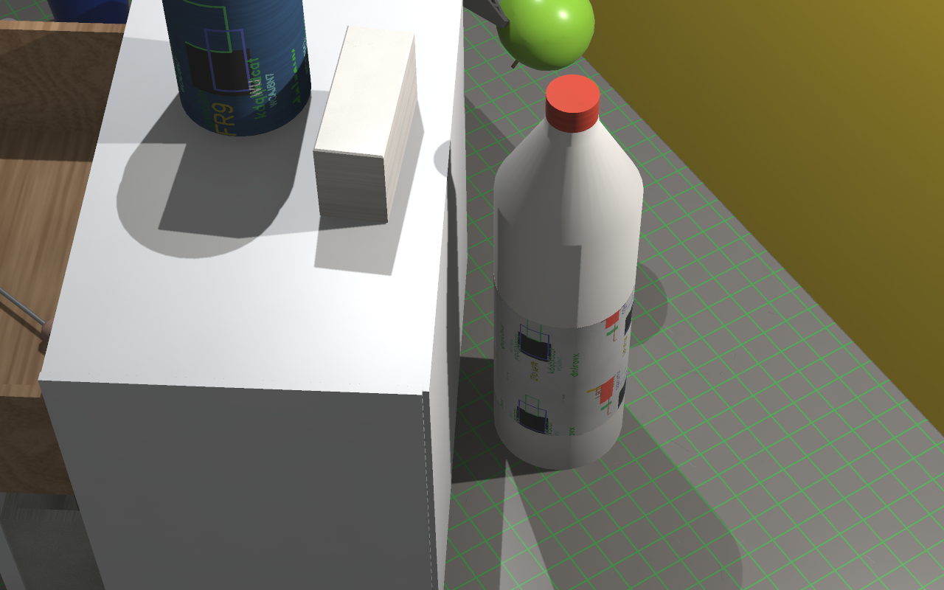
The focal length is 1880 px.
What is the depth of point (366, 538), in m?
1.09
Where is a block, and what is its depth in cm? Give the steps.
Position in the image: (366, 124)
Endpoints: (343, 218), (387, 30)
Size in pixels = √((387 − 343)² + (218 − 30)²) = 193 px
Actual size ≈ 11.2 cm
Distance from the camera = focal length × actual size ÷ size in pixels = 1880 × 11.2 ÷ 193 = 109.1 cm
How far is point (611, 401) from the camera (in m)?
1.22
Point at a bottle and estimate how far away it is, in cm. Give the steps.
Position in the image: (564, 282)
Endpoints: (493, 272), (636, 272)
Size in pixels = 636 − 493 = 143 px
Actual size ≈ 8.6 cm
Distance from the camera = focal length × actual size ÷ size in pixels = 1880 × 8.6 ÷ 143 = 113.1 cm
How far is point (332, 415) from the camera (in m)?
1.00
